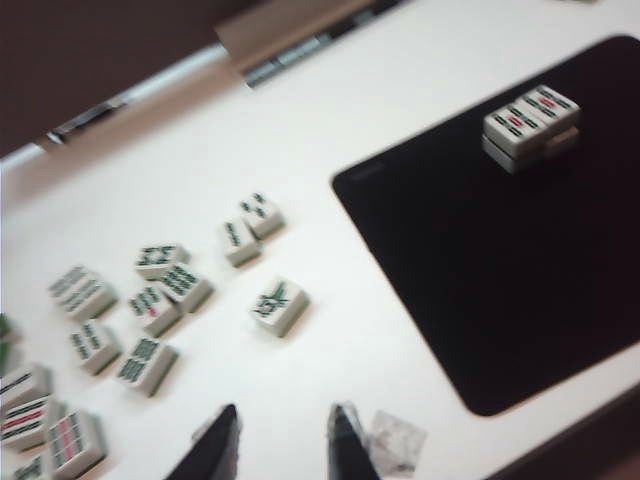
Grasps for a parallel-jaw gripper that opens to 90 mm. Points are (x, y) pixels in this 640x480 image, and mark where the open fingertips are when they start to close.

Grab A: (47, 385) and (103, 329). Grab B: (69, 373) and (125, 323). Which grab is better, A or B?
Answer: B

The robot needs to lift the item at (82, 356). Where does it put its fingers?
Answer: [[73, 369], [122, 327]]

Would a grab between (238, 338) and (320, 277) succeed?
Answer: Yes

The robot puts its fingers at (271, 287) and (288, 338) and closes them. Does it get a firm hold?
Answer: Yes

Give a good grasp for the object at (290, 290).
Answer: [[257, 285], [309, 337]]

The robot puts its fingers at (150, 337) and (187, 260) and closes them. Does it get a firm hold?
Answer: No

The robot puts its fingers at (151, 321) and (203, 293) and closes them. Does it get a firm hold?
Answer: No

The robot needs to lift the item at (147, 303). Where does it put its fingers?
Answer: [[126, 315], [198, 259]]

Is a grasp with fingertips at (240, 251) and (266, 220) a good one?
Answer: No

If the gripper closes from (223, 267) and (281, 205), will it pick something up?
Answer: Yes

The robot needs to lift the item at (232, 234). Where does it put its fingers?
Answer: [[222, 266], [279, 203]]

